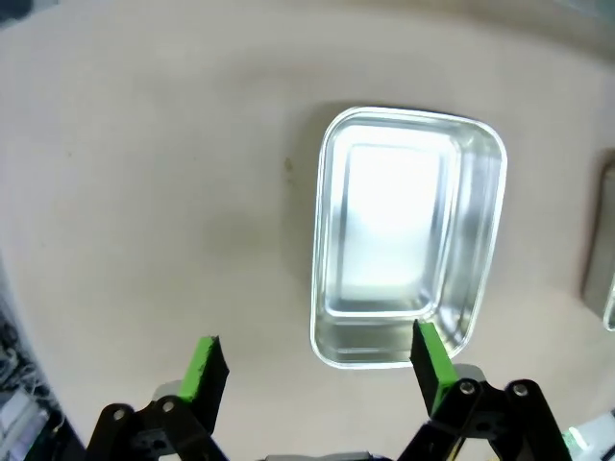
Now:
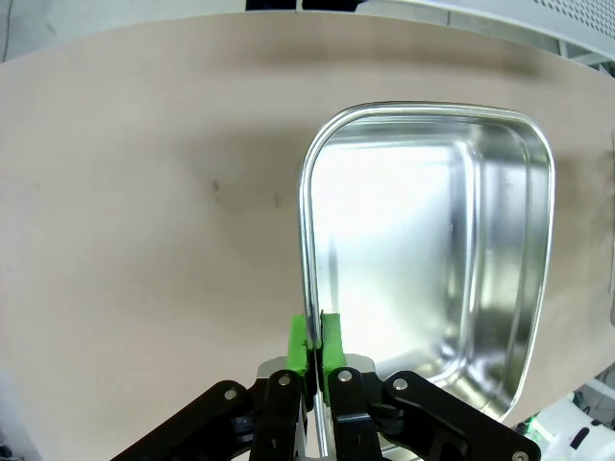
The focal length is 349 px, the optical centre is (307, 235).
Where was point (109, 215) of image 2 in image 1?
[153, 192]
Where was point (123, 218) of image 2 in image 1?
[171, 196]
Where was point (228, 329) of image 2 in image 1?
[288, 329]
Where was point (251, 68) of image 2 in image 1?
[339, 19]
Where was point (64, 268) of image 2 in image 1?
[101, 249]
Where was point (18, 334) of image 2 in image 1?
[50, 314]
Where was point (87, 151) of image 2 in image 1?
[127, 114]
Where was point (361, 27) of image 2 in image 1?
out of view
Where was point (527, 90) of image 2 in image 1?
out of view
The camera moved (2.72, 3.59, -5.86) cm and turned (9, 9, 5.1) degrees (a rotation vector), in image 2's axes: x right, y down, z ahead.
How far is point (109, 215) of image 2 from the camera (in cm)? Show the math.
Match in image 1: (153, 192)
Lens distortion: too large to triangulate
Depth ≈ 29.2 cm
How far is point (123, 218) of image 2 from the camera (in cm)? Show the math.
Match in image 1: (171, 196)
Lens distortion: too large to triangulate
Depth ≈ 29.6 cm
